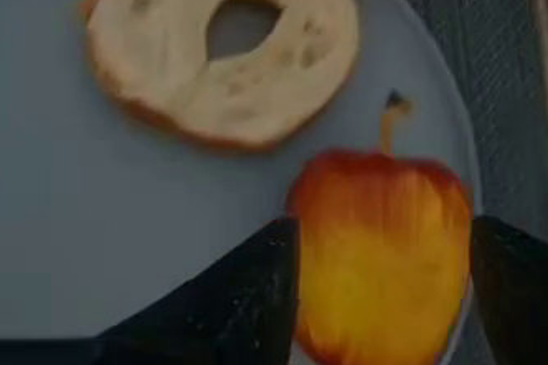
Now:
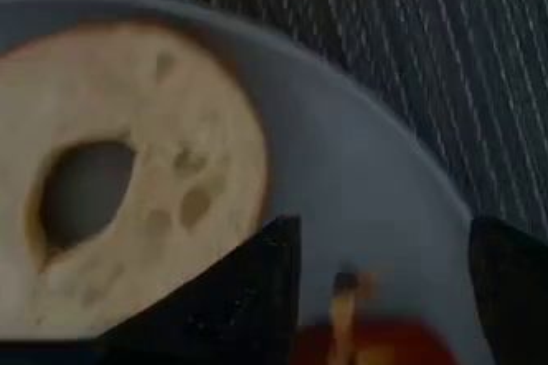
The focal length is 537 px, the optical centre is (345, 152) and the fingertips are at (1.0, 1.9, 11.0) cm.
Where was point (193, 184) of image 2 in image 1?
[312, 41]
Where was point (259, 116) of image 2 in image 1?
[353, 19]
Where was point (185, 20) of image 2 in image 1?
out of view
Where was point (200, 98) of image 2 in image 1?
out of view
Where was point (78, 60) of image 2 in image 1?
out of view
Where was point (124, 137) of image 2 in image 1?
out of view
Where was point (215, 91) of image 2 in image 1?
out of view
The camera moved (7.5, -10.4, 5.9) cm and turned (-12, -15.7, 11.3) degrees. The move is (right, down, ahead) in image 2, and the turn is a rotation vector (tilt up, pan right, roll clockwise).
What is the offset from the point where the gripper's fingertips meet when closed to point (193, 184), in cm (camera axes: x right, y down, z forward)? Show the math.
In image 1: (312, 41)
Lens distortion: small
Corrected for the turn = (312, 41) rotated by (12, 15.7, -11.3) degrees = (428, -92)
Shift in y = -92 - 184 = -276 px
Pixels from centre = -92 - 152 = -244 px
Depth = (focal length * move down - pixels from centre * move ahead) / shift = (537 * (-10.4) - (-244) * 5.9) / (-276) = (-5584.8 - (-1439.6)) / (-276) = -4145.2 / (-276) = 15.0 cm
Right of the camera = (x - centre x) * depth / focal length = (193 - 345) * 15.0 / 537 = -4.2 cm
Down from the camera = (y - centre y) * depth / focal length = (184 - 152) * 15.0 / 537 = 0.9 cm
From the fingertips = (right, down, depth) - fingertips = (-4.2, 0.9, 15.0) - (1.0, 1.9, 11.0) = (-5.2, -1.0, 4.0) cm
Is that point where the fingertips would close? no
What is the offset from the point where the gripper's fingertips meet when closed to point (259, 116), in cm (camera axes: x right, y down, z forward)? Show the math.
In image 1: (353, 19)
Lens distortion: small
Corrected for the turn = (353, 19) rotated by (12, 15.7, -11.3) degrees = (469, -131)
Shift in y = -131 - 116 = -247 px
Pixels from centre = -131 - 152 = -283 px
Depth = (focal length * move down - pixels from centre * move ahead) / shift = (537 * (-10.4) - (-283) * 5.9) / (-247) = (-5584.8 - (-1669.7)) / (-247) = -3915.1 / (-247) = 15.9 cm
Right of the camera = (x - centre x) * depth / focal length = (259 - 345) * 15.9 / 537 = -2.5 cm
Down from the camera = (y - centre y) * depth / focal length = (116 - 152) * 15.9 / 537 = -1.1 cm
From the fingertips = (right, down, depth) - fingertips = (-2.5, -1.1, 15.9) - (1.0, 1.9, 11.0) = (-3.5, -3.0, 4.9) cm
Is that point where the fingertips would close? no
